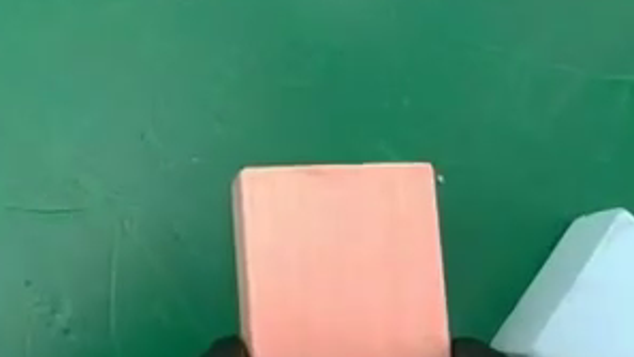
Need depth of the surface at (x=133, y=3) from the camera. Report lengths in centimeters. About 11.7 centimeters
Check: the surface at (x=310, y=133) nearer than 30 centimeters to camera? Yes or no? Yes
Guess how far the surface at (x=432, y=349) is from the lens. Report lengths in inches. About 3.7 inches
